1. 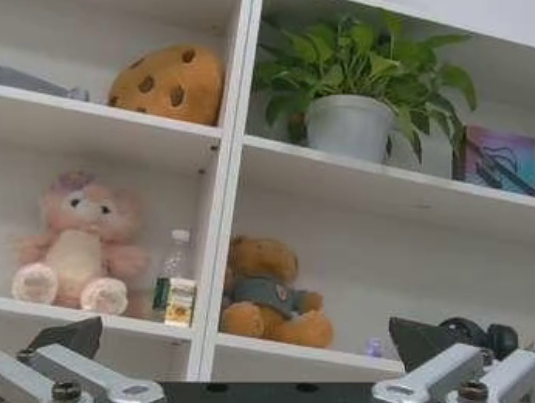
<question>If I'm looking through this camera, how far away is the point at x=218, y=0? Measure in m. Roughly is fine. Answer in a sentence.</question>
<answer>The camera is 1.3 m from the point at x=218, y=0.</answer>
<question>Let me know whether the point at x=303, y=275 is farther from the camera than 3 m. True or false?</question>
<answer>False</answer>
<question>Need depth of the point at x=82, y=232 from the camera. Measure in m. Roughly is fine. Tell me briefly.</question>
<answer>1.1 m, roughly.</answer>
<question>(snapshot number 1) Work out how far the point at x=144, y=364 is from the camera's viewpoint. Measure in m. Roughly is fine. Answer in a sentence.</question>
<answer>The camera is 1.2 m from the point at x=144, y=364.</answer>
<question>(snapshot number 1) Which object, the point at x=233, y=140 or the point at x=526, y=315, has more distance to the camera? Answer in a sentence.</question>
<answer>That would be the point at x=526, y=315.</answer>
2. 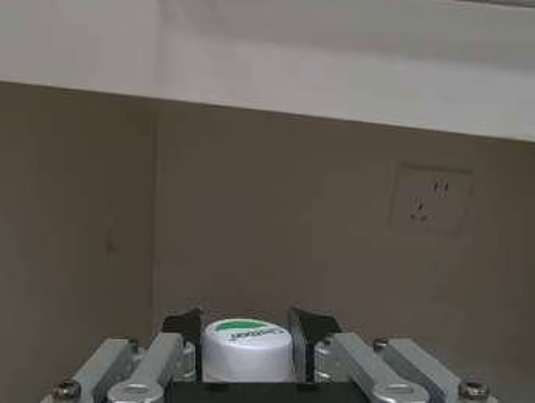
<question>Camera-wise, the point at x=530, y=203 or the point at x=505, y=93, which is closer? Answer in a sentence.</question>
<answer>The point at x=505, y=93 is nearer.</answer>
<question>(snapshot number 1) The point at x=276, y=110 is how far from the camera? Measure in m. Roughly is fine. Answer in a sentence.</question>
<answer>I'd say 1.2 m.</answer>
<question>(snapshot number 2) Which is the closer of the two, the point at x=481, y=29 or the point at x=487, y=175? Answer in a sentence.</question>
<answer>It's the point at x=481, y=29.</answer>
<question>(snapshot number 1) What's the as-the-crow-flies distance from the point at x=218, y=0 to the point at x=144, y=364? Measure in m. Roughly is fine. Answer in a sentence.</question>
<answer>The distance is about 0.7 m.</answer>
